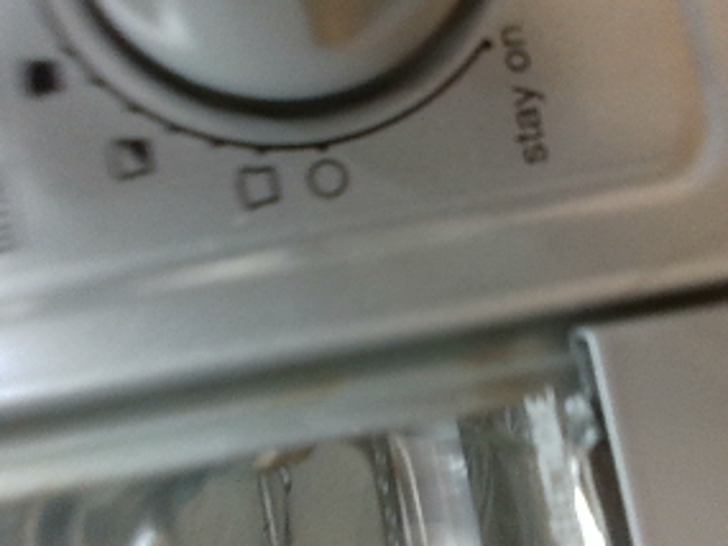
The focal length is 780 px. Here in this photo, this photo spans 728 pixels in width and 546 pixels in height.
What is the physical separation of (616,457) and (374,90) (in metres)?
0.038

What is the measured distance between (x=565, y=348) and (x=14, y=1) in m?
0.056

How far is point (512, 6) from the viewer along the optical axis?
0.067 m

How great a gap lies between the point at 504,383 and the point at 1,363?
43mm

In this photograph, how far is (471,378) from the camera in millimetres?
70

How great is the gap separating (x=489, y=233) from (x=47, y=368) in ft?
0.128

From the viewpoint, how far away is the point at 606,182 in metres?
0.067

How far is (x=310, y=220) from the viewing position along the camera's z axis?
6.6cm

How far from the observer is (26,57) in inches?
2.63

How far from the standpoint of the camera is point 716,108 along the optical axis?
6.8cm

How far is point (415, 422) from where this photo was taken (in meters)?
0.071

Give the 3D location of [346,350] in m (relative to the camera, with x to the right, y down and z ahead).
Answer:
(-0.002, 0.007, 0.068)

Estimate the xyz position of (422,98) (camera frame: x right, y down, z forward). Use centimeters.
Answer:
(0.5, -1.5, 6.7)

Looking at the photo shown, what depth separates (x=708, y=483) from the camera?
0.067m

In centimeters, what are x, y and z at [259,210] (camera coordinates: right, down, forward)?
(-0.9, -0.5, 6.6)

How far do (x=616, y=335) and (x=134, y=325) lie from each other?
41 millimetres

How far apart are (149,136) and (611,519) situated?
0.051m

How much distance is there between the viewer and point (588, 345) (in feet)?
0.221
